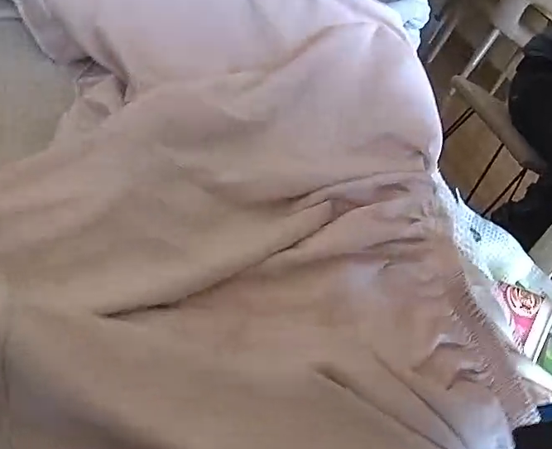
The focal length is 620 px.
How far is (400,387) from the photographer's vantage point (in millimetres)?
269

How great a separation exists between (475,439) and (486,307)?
0.280 ft

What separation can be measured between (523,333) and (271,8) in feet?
1.459

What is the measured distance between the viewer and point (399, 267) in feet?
1.048

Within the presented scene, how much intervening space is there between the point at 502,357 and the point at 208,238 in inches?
6.64

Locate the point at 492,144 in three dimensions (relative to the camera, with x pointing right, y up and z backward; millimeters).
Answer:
(499, 197, -1357)

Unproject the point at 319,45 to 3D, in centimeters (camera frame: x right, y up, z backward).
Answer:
(3.3, 11.9, -40.4)

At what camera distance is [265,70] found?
0.389 meters

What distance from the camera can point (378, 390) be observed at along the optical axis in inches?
10.27

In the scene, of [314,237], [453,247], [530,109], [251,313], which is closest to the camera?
[251,313]

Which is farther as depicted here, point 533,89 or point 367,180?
point 533,89

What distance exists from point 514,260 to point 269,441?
61.0 cm

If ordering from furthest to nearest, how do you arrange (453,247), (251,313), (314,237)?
(453,247), (314,237), (251,313)

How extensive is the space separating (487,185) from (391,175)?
1.057 meters

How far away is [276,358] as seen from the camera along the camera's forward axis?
248 mm

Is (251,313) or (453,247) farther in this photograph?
(453,247)

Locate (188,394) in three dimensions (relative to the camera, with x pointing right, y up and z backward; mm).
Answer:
(-31, -61, -215)

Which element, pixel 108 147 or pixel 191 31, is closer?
pixel 108 147

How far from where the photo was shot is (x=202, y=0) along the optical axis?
38.7cm

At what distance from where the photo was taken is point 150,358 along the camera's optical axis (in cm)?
21.4

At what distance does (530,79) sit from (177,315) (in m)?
1.227

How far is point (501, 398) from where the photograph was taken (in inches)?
11.77

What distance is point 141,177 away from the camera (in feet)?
0.903
